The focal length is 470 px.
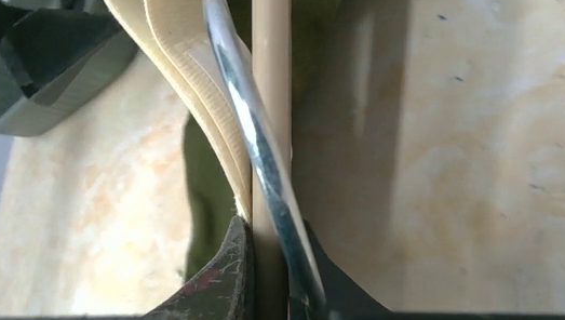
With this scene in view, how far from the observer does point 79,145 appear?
520mm

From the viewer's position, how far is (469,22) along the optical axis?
8.31 inches

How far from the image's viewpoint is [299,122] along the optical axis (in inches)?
10.83

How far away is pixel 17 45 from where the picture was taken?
306 mm

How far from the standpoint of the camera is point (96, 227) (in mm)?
442

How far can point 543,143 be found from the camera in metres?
0.176

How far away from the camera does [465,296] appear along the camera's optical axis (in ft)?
0.603

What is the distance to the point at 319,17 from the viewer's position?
239 mm

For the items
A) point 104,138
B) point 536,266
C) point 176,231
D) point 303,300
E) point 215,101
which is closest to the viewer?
point 303,300

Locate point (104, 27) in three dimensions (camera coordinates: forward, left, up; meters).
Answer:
(0.297, 0.112, 0.083)

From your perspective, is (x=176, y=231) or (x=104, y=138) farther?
(x=104, y=138)

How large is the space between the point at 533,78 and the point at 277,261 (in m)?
0.137

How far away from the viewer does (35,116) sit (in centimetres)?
54.0

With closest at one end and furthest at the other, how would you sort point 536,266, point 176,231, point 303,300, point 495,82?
point 303,300
point 536,266
point 495,82
point 176,231

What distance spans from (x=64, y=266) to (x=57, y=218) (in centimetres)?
6.4

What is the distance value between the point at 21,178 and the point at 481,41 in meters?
0.637

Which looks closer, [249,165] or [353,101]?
[249,165]

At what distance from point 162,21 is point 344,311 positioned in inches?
3.56

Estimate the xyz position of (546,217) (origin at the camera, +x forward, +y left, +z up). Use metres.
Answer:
(0.170, -0.098, -0.021)

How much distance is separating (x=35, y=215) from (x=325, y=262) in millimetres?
562

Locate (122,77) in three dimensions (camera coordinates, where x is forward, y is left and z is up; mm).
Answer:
(480, 163, 84)

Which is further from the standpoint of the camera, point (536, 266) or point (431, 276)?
point (431, 276)

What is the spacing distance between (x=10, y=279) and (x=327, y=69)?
524 mm
